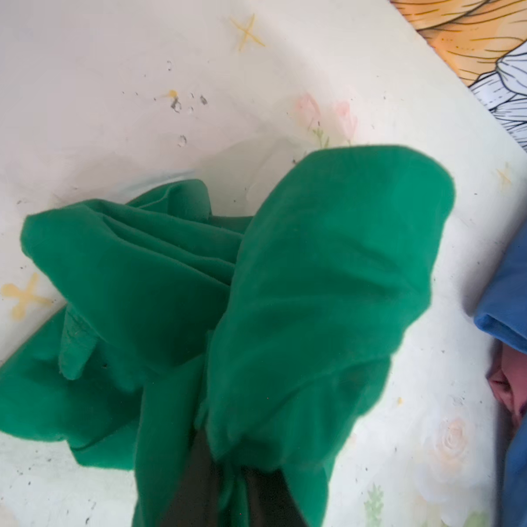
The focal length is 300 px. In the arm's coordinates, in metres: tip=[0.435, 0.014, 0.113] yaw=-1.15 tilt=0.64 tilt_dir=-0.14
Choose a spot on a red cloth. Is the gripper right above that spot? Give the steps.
Red cloth: pixel (516, 383)
Where the gripper would land: (173, 352)
Error right in the picture ≈ 0.342 m
Error up in the picture ≈ -0.057 m
Picture right, in the arm's axes = (cos(yaw), sin(yaw)) = (cos(-1.15), sin(-1.15)) = (0.408, -0.913)
Picture up, in the arm's axes = (-sin(yaw), cos(yaw)) = (0.913, 0.408)
Move = error right × picture right + error up × picture up = 0.342 × (0.408, -0.913) + (-0.057) × (0.913, 0.408) = (0.087, -0.336) m
Target = tip + move = (0.435, 0.014) + (0.087, -0.336) = (0.522, -0.322) m
Length of the move = √(0.087² + (-0.336)²) = 0.347 m
Lined up (within 0.02 m)? 0.347 ≥ 0.02, so no
